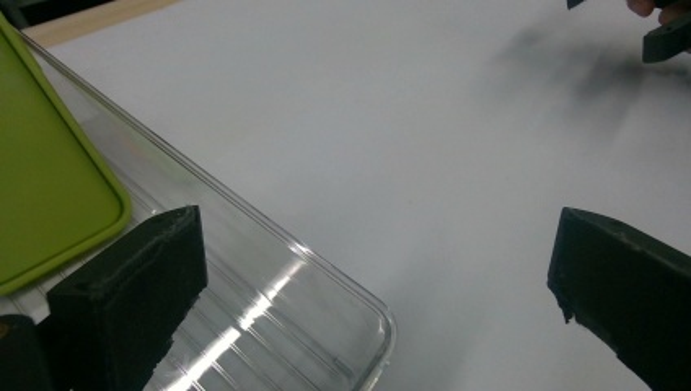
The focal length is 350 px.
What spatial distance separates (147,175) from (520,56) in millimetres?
341

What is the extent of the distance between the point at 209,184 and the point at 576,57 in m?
0.363

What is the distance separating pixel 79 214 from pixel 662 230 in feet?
1.081

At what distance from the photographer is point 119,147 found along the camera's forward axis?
0.231m

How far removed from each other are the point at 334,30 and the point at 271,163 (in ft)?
0.627

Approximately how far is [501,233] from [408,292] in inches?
2.77

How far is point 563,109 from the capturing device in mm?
289

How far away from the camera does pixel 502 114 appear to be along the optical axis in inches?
11.00

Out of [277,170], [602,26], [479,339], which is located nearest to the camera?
[479,339]

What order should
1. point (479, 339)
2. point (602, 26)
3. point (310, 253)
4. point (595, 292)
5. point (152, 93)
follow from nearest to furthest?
point (595, 292)
point (479, 339)
point (310, 253)
point (152, 93)
point (602, 26)

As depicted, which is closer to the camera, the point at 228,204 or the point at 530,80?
the point at 228,204

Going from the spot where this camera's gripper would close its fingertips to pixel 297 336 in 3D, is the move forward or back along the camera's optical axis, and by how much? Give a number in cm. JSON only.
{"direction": "forward", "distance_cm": 4.9}

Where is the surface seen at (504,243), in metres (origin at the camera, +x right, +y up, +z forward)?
(0.092, -0.028, 0.202)

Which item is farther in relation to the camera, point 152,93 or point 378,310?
point 152,93

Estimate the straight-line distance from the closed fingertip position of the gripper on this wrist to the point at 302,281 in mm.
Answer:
83

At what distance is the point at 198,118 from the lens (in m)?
0.253

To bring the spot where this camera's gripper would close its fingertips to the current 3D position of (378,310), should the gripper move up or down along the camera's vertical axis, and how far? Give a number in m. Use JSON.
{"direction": "down", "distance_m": 0.049}

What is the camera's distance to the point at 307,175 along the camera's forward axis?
22.5cm

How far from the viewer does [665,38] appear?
22.6 cm

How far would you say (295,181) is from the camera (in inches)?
8.71

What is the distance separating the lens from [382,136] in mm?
253

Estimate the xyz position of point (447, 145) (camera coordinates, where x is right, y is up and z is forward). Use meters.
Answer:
(0.074, 0.035, 0.252)

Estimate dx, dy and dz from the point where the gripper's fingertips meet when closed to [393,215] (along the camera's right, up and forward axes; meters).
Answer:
(0.019, -0.006, 0.096)

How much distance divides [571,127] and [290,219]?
0.230 meters

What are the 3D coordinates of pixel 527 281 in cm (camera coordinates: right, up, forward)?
(9.8, -4.6, 18.8)

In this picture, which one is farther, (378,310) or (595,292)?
(378,310)

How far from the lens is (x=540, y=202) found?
223mm
